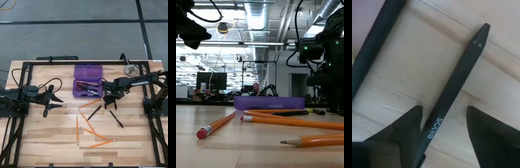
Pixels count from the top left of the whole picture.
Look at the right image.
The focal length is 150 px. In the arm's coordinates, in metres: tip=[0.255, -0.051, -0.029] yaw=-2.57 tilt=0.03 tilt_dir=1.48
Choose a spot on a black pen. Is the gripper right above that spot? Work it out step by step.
Black pen: at (459, 76)
Where the gripper would land: (444, 111)
Offset right in the picture: about 0.005 m
Offset up in the picture: about 0.032 m
Picture right, in the arm's axes = (cos(yaw), sin(yaw)) = (cos(-2.57), sin(-2.57)) = (-0.841, -0.541)
Picture up, in the arm's axes = (-sin(yaw), cos(yaw)) = (0.541, -0.841)
Move = offset right * picture right + offset up * picture up = 0.005 * (-0.841, -0.541) + 0.032 * (0.541, -0.841) = (0.013, -0.030) m
Target = tip + move = (0.255, -0.051) + (0.013, -0.030) = (0.268, -0.081) m
Distance to move = sqrt(0.013^2 + (-0.030)^2) = 0.033 m
Lined up (within 0.02 m)? 0.033 >= 0.02, so no
